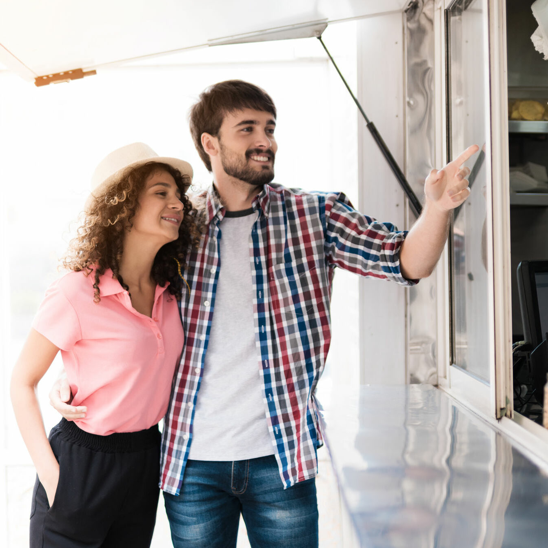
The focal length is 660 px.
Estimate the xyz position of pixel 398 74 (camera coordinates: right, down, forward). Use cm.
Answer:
(47, -75, 248)

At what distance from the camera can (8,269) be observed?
2991 mm

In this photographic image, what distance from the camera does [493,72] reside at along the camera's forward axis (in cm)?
171

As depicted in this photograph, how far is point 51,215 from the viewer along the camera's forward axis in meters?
2.99

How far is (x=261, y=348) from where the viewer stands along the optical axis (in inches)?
70.7

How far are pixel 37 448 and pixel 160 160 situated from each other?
0.84 m

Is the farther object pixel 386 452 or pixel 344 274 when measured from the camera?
pixel 344 274

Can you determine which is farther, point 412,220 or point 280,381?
point 412,220

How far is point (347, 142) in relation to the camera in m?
2.75

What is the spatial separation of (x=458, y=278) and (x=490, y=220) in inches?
20.7

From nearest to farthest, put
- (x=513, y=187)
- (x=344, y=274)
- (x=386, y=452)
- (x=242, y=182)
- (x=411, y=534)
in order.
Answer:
(x=411, y=534)
(x=386, y=452)
(x=242, y=182)
(x=513, y=187)
(x=344, y=274)

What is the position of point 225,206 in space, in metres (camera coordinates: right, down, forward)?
(-0.14, -0.20, 1.98)

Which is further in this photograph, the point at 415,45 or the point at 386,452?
the point at 415,45

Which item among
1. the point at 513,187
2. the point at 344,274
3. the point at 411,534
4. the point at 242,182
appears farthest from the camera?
the point at 344,274

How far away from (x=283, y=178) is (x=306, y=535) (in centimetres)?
163

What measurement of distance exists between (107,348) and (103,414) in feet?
0.55

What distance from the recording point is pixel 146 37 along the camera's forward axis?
2.11m

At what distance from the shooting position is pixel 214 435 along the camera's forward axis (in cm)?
177

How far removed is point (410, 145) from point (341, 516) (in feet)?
5.25

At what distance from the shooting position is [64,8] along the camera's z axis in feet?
5.66

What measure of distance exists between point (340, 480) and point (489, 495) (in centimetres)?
33

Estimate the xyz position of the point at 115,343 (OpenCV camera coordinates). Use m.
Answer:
(-0.41, 0.18, 1.71)

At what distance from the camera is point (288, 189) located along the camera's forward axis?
6.56 ft
